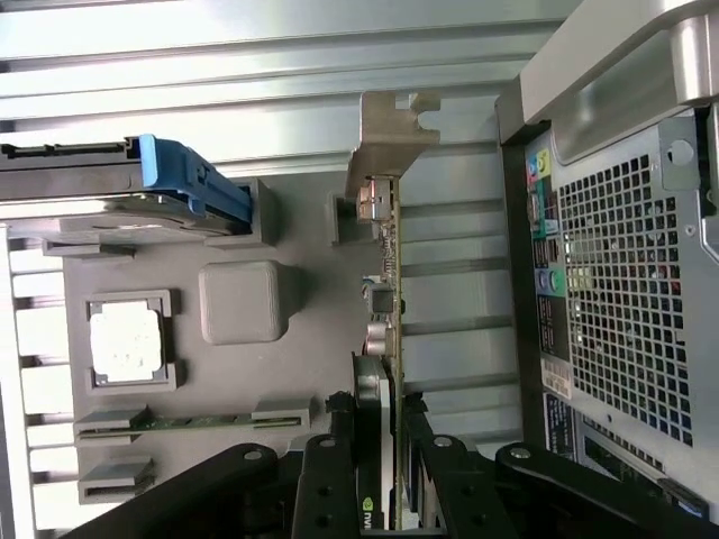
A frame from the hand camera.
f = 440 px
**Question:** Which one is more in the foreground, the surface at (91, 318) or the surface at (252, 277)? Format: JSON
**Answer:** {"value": "surface at (252, 277)"}

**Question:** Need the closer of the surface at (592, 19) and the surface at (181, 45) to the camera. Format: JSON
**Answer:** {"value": "surface at (592, 19)"}

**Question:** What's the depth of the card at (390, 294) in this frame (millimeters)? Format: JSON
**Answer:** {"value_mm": 154}

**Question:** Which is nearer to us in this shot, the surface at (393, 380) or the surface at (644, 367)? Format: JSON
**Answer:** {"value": "surface at (393, 380)"}

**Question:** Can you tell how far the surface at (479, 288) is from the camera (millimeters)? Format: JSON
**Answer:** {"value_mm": 299}

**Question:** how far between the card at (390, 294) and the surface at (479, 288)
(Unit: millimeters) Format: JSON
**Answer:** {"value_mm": 161}

